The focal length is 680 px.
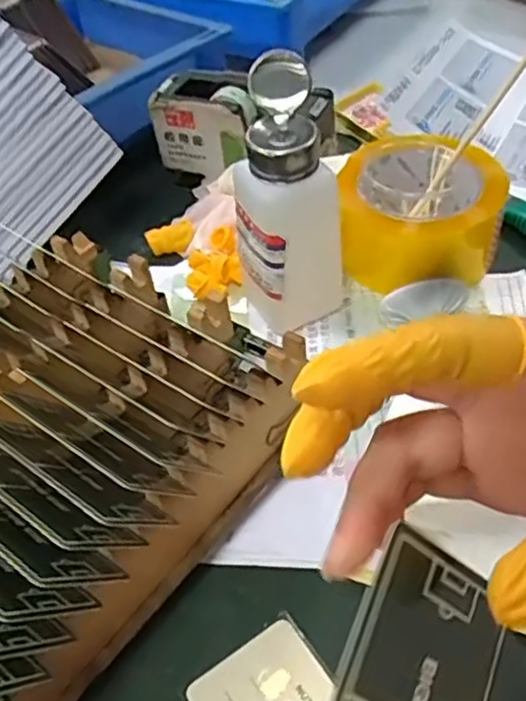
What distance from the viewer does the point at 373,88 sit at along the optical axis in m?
0.608

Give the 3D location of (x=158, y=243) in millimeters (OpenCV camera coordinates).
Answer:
(-75, -77, 491)

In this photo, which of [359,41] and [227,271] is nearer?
[227,271]

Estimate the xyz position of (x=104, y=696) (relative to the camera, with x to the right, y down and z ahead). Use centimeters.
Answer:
(-6.7, 14.6, 29.0)

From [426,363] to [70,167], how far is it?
363mm

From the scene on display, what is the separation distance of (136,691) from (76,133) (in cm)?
34.6

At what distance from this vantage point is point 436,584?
0.178 meters

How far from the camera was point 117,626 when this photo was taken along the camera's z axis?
0.976ft

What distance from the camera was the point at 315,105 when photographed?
476 mm

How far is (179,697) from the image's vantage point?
0.966ft

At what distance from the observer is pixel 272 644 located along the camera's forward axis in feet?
1.002

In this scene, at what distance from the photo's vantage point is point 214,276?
0.463 metres

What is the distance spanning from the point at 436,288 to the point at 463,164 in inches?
4.58

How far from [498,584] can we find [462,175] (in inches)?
14.19

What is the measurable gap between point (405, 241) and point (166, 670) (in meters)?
0.280

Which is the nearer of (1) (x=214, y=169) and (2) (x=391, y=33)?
(1) (x=214, y=169)

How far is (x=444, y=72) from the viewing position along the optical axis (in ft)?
1.891

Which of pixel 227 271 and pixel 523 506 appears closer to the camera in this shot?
pixel 523 506

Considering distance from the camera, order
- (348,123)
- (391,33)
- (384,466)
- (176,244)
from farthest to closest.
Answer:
(391,33)
(348,123)
(176,244)
(384,466)

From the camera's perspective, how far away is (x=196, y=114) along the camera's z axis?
498 millimetres

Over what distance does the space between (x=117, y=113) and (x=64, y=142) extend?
0.113m

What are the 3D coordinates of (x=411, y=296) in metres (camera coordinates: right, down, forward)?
(0.088, -0.032, 0.399)

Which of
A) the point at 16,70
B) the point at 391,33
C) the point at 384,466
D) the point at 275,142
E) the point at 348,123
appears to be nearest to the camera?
the point at 384,466
